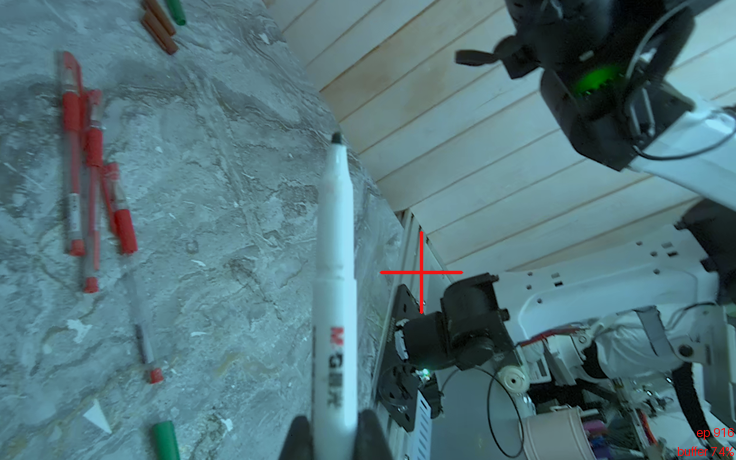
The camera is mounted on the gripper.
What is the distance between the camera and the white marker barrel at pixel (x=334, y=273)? About 9.3 centimetres.
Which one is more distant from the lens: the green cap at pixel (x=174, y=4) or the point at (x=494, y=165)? The point at (x=494, y=165).
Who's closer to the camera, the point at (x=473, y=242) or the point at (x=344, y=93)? The point at (x=344, y=93).
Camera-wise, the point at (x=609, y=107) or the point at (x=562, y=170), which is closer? The point at (x=609, y=107).
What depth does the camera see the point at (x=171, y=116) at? About 34.8 centimetres.
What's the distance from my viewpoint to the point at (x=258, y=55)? About 52.6 centimetres.
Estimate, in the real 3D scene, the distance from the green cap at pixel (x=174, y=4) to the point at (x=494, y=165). About 57.8 centimetres.
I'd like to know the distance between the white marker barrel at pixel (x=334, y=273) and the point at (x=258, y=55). About 51.5 centimetres.
